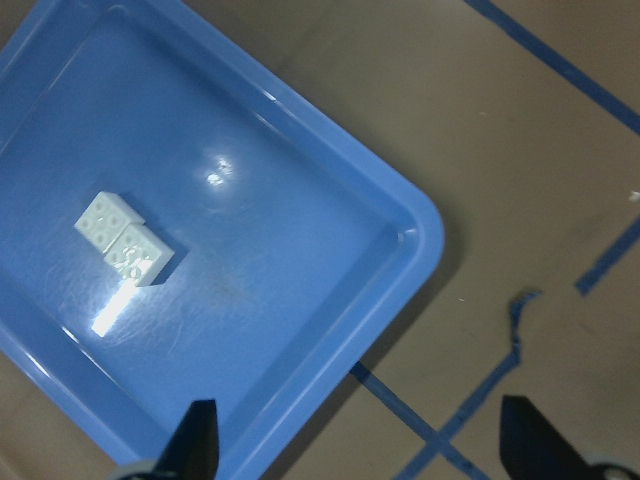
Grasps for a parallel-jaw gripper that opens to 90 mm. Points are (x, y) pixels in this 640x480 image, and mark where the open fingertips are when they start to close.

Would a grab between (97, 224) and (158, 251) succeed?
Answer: No

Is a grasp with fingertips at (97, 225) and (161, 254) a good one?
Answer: No

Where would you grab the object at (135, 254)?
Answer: [[104, 267], [153, 211]]

